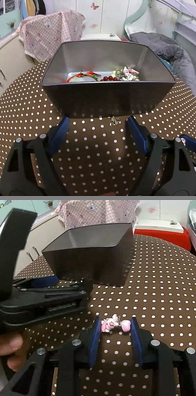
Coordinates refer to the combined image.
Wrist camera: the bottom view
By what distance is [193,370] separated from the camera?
0.043 meters

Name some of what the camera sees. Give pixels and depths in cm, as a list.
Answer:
- pink pig-and-heart charm (115, 324): 12.5 cm

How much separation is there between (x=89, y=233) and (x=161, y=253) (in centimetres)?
14.6

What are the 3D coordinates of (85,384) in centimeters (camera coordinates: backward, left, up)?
(-10.6, 1.8, -9.4)

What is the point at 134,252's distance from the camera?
0.746 ft

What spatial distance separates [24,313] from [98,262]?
0.369ft

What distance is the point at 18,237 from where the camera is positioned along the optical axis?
0.076 metres

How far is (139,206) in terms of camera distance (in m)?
1.124

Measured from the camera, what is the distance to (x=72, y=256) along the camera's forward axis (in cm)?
16.5

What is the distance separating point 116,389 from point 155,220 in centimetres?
168.0

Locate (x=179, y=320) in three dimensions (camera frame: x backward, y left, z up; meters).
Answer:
(-0.120, -0.098, -0.029)

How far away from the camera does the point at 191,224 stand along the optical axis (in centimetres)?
84.8

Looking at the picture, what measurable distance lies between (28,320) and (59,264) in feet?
0.424

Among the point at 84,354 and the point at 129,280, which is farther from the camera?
the point at 129,280

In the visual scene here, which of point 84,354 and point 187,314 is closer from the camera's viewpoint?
point 84,354

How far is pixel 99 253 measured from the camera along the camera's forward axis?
144 millimetres

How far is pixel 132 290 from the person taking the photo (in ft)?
0.552

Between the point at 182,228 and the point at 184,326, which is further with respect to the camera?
the point at 182,228
